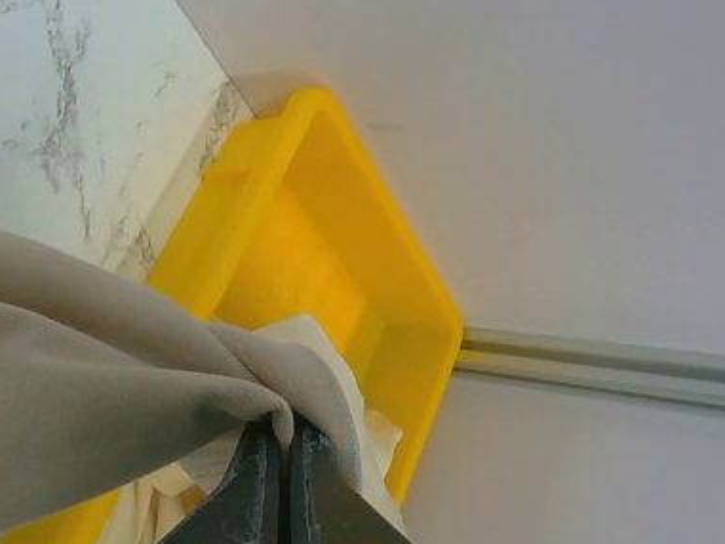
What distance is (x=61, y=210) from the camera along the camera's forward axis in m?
0.336

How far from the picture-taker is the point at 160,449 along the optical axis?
0.141 metres

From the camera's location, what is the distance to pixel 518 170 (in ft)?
1.332

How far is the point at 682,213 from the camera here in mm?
387

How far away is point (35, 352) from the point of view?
0.152m

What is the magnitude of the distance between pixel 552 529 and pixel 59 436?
400mm

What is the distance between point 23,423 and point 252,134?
10.97 inches

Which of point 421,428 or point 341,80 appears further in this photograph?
point 421,428

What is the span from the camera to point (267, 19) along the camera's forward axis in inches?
14.92

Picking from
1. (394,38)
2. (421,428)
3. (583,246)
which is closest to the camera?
(394,38)

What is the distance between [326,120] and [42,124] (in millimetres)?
147

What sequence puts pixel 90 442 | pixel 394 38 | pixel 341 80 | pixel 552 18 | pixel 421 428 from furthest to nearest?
pixel 421 428 → pixel 341 80 → pixel 394 38 → pixel 552 18 → pixel 90 442

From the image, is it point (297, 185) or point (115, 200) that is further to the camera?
point (297, 185)

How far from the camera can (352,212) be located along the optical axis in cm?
46.8

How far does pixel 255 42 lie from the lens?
0.396 meters

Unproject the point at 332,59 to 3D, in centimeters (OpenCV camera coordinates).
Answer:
(-1.6, -10.7, 38.8)

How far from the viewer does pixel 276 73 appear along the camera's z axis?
410 mm

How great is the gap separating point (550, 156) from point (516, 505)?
23.8 cm

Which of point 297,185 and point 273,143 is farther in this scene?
point 297,185

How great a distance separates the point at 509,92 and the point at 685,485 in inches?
10.55

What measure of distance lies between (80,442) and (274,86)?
0.307 meters

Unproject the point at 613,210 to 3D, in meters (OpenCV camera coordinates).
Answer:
(0.130, -0.031, 0.405)

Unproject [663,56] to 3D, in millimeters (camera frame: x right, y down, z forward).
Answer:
(120, -86, 318)
